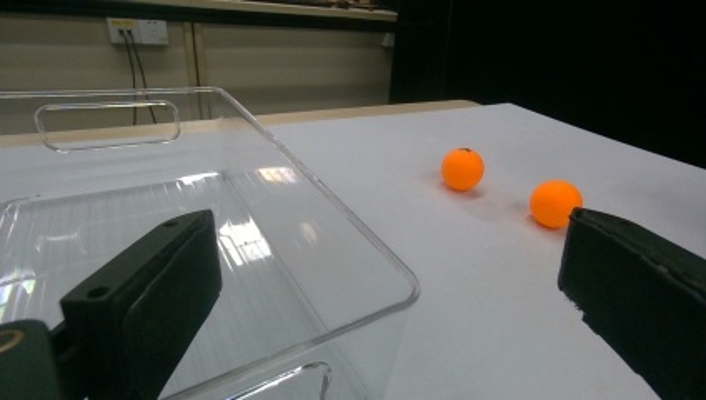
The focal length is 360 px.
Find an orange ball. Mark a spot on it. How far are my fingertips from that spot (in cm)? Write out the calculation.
Where the fingertips would meet: at (384, 224), depth ≈ 11.4 cm
Orange ball: at (555, 199), depth ≈ 29.1 cm
Ahead = object depth - fingertip depth = 29.1 - 11.4 = 17.7 cm
Right of the fingertips ≈ 15.4 cm
Down from the fingertips ≈ -0.8 cm
Total distance = √(ahead² + right² + down²) = √(17.7² + 15.4² + (-0.8)²) = 23.5 cm
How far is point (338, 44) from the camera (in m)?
1.665
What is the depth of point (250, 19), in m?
1.351
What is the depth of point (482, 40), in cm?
127.4
